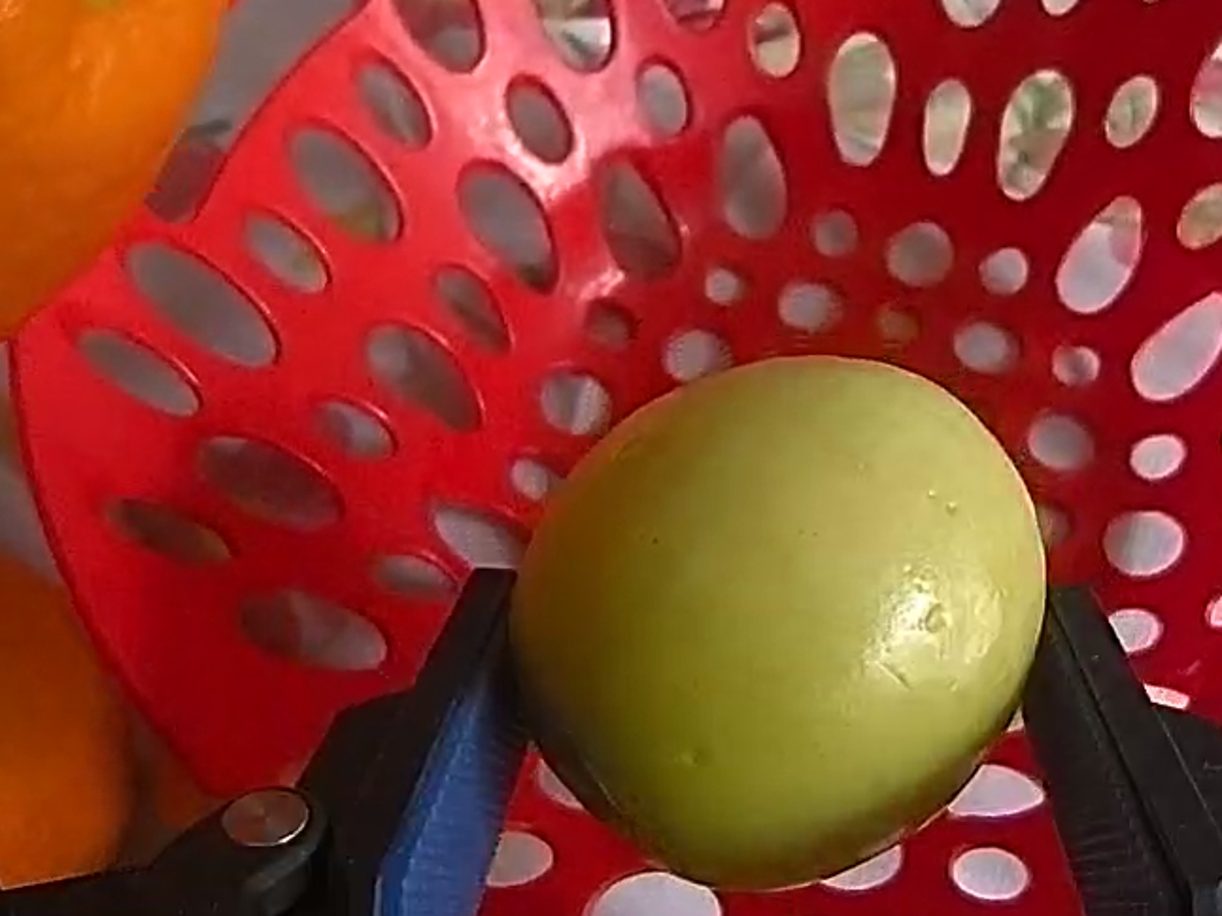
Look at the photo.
Operator: is a 10 centimeters opening between the fingers too small for the green apple at pixel column 782, row 622? Reply YES or NO.
Robot: NO
Operator: If the robot picked up the basket at pixel column 1187, row 29, which way would it have to carry it in the image to reach the green apple at pixel column 782, row 622, down or up?
Robot: Down
Operator: The green apple at pixel column 782, row 622 stays where it is. Does the basket at pixel column 1187, row 29 need to be moved left or right to reach it?
Robot: Left
Operator: With respect to the camera, is the green apple at pixel column 782, row 622 moved farther or closer when it's brought to the basket at pixel column 1187, row 29?
Robot: Farther
